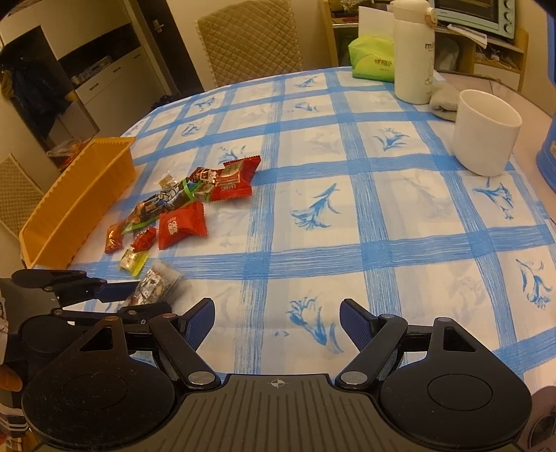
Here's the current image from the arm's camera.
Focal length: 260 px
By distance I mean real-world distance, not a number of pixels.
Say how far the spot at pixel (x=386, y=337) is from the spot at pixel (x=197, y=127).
around 47.2cm
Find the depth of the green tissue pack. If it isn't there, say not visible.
around 37.4cm
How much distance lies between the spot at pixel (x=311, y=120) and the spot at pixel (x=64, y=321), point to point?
around 38.6cm
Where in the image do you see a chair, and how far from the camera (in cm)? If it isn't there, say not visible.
(x=247, y=38), 86.5cm
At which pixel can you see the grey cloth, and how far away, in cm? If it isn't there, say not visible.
(x=443, y=99), 29.2cm
